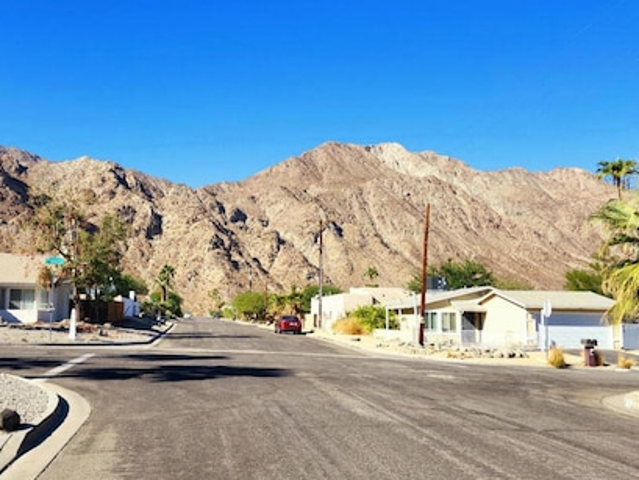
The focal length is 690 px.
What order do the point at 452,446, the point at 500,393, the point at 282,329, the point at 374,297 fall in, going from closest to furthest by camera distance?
the point at 452,446, the point at 500,393, the point at 282,329, the point at 374,297

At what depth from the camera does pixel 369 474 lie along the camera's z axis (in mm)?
7117

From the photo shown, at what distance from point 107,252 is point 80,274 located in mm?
1922

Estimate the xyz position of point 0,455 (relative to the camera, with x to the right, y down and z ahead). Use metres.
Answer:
(-3.60, 2.43, 7.70)

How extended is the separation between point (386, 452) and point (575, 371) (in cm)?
1909

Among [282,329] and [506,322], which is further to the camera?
[282,329]

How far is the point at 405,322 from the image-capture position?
154 feet

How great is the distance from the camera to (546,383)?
752 inches

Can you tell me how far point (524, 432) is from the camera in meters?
10.1

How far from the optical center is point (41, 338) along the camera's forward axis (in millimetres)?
30854

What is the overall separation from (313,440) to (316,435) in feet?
1.14

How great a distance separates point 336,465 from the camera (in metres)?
7.52

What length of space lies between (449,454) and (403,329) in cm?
3800

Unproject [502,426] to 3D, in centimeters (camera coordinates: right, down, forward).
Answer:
(278, 284, 1061)

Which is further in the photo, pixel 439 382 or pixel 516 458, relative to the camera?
pixel 439 382

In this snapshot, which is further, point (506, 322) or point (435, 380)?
point (506, 322)

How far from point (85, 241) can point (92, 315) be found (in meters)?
12.0

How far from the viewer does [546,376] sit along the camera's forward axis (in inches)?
870

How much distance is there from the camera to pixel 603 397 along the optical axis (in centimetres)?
1606

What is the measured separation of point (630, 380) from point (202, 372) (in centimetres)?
1319

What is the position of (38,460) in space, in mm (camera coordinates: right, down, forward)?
(-3230, 2529, 7843)

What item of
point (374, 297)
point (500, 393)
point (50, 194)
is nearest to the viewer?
point (500, 393)

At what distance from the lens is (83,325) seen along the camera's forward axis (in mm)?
37935
